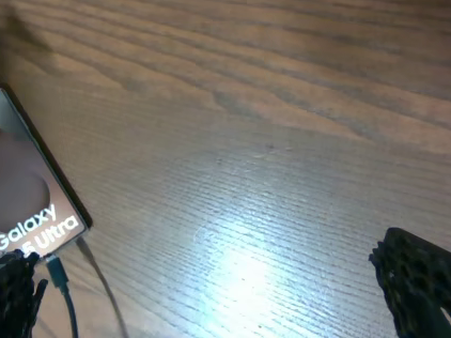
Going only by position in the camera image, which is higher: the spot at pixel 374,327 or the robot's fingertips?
the robot's fingertips
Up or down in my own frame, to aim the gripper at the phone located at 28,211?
down
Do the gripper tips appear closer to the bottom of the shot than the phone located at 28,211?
yes
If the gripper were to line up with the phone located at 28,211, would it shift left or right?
left
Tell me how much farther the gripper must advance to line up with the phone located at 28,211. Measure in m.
about 0.185 metres
